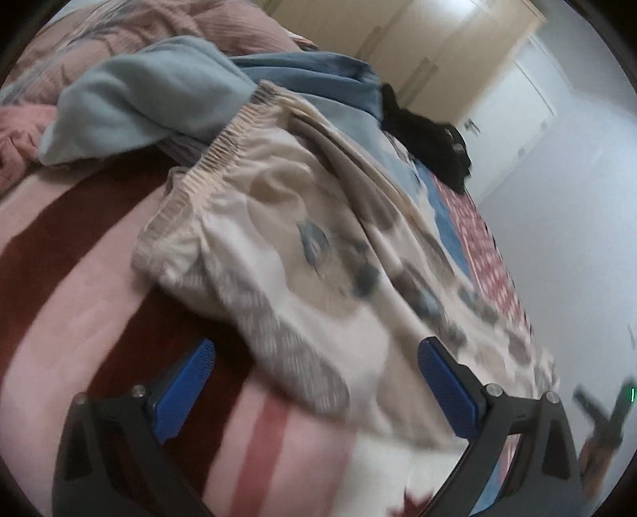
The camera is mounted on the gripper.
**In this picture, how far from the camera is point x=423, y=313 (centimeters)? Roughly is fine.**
18 centimeters

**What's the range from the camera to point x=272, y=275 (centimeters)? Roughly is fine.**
13 centimeters

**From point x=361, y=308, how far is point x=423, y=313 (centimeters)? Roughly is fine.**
6 centimeters

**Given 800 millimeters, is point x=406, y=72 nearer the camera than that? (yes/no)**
no

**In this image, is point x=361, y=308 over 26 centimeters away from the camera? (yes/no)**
no

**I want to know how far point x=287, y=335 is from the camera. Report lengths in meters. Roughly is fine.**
0.12 meters

